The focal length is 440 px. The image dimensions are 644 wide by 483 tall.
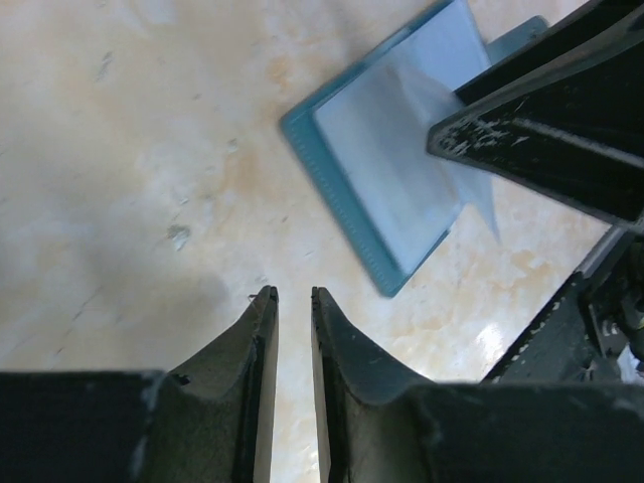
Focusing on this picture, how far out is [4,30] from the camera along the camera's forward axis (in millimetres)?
126

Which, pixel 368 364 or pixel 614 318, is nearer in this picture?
pixel 368 364

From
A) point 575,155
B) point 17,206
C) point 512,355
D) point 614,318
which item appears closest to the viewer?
point 17,206

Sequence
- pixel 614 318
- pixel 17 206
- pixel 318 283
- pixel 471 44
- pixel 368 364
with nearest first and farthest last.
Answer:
pixel 368 364 → pixel 17 206 → pixel 318 283 → pixel 471 44 → pixel 614 318

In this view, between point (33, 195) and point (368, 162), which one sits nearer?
point (33, 195)

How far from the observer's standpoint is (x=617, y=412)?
3.4cm

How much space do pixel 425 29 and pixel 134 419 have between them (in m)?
0.258

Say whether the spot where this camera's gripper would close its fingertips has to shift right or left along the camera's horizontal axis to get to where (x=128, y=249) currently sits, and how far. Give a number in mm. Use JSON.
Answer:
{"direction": "left", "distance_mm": 58}

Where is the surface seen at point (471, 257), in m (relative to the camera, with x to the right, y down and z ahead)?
(0.090, 0.009, 0.269)

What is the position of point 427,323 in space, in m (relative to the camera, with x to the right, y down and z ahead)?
(0.057, 0.045, 0.243)

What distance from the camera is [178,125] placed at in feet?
0.524

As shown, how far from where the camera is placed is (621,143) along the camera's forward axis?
149mm

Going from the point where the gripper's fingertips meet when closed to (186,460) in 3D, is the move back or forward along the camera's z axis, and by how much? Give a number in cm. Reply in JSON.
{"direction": "back", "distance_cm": 10.7}

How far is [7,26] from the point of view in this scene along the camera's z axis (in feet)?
0.416

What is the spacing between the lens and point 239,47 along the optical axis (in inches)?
6.93

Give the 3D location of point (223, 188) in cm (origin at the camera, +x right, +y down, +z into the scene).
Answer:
(-3.9, -2.1, 17.0)

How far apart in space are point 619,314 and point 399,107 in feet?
0.889

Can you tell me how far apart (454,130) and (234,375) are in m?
0.133

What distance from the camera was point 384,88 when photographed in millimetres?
224

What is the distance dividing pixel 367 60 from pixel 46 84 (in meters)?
0.146

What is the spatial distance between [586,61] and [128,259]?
16.0cm

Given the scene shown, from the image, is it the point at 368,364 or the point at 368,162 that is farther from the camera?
the point at 368,162

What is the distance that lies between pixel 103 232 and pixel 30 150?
0.034 m

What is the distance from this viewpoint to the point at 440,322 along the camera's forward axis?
250 millimetres

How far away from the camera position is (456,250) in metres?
0.261

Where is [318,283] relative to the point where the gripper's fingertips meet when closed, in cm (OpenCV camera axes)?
(0.8, 0.0, 4.9)

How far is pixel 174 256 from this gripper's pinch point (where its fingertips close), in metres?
0.048
